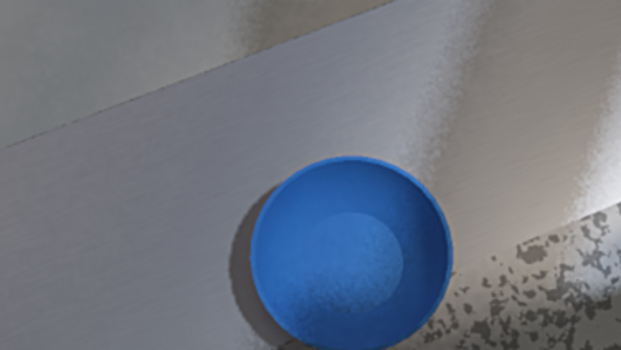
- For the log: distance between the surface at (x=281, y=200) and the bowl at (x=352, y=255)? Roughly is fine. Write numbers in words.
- Sixty-two millimetres
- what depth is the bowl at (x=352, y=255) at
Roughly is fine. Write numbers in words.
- Six hundred forty-seven millimetres
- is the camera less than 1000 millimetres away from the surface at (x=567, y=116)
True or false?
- True
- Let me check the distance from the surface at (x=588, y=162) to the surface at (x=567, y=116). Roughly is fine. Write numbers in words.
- Thirty-six millimetres
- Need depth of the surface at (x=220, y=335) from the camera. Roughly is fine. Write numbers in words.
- Six hundred forty millimetres
